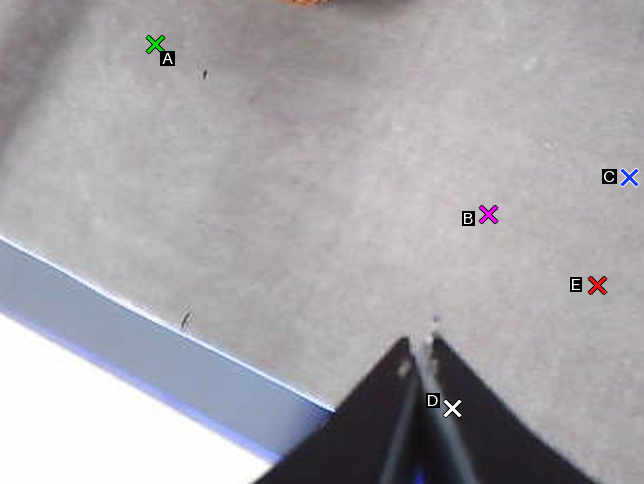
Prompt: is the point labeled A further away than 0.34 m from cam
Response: yes

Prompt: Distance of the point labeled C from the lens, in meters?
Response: 0.39 m

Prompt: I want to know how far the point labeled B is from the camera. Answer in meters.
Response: 0.42 m

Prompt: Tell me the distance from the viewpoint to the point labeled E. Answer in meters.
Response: 0.38 m

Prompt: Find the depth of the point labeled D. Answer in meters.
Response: 0.10 m

